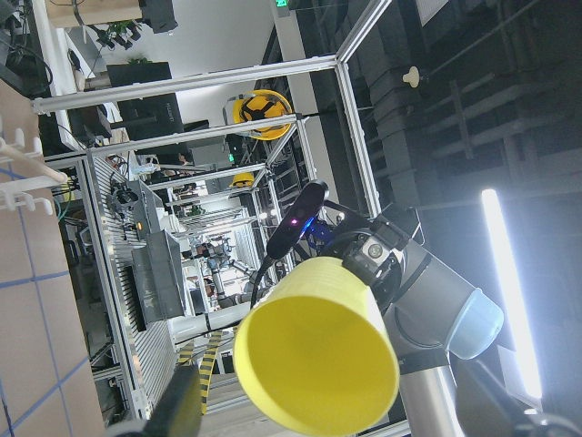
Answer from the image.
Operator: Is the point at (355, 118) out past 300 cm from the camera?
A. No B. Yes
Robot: A
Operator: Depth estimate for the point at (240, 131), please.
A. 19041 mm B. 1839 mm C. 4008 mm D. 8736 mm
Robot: B
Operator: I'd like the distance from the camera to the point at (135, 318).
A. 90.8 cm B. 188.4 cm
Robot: B
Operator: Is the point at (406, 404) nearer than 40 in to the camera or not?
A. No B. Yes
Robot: B
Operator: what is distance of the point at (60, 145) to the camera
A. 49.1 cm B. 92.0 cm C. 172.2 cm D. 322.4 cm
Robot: C
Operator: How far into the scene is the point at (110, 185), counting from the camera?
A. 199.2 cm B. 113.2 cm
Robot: A
